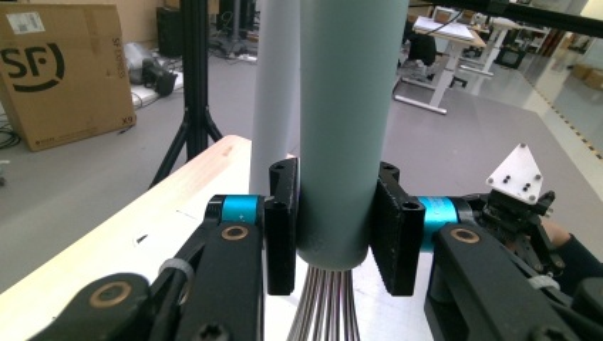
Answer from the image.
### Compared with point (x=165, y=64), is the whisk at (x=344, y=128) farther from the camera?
nope

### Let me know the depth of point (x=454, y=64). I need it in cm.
Estimated at 285 cm.

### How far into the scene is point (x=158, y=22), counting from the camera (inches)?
Maybe 106 in.

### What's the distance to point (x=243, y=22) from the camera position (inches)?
Maybe 139 in.

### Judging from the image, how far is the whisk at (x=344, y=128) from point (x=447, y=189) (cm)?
Best guess: 204 cm.

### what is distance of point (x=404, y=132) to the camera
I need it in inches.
98 in, roughly.

